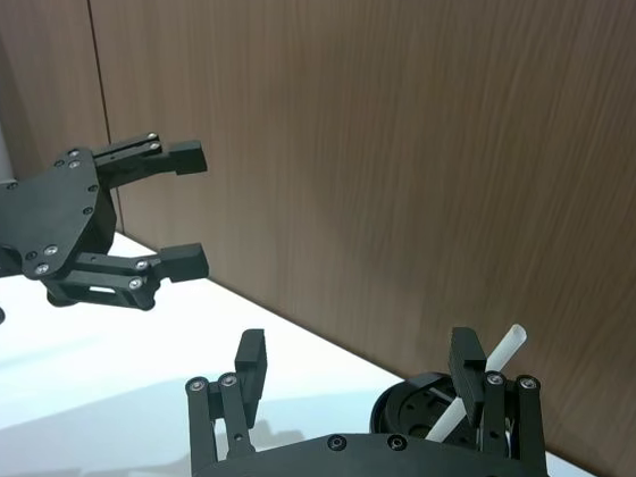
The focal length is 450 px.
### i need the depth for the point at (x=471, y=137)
~33.6 cm

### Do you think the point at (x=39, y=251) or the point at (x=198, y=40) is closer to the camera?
the point at (x=39, y=251)

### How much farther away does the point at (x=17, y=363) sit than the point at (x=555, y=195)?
~13.4 cm

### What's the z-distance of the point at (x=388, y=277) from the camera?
~43.0 cm

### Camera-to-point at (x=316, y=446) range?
~11.4 cm

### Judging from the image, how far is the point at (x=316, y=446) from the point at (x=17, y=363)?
~45.5 cm

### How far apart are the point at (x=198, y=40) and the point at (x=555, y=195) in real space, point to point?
~37.4 cm

